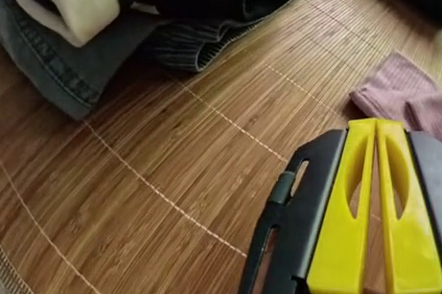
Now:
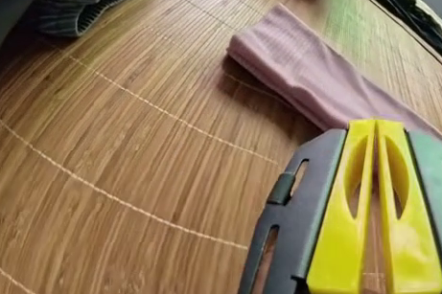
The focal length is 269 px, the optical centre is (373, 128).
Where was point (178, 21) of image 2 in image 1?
[301, 60]
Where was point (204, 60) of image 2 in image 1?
[325, 104]
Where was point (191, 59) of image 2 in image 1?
[312, 103]
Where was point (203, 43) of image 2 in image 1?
[325, 85]
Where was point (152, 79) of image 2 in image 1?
[273, 123]
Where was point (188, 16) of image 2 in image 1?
[310, 55]
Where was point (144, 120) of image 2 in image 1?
[263, 166]
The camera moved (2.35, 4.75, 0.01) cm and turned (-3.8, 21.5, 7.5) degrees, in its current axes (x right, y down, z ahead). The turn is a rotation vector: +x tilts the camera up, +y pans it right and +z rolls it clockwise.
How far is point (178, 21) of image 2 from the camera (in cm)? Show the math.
Same point in image 1: (301, 60)
Lens distortion: too large to triangulate
Estimated depth: about 27.8 cm
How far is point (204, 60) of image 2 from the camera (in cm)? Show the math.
Same point in image 1: (325, 104)
Lens distortion: too large to triangulate
Estimated depth: about 27.9 cm
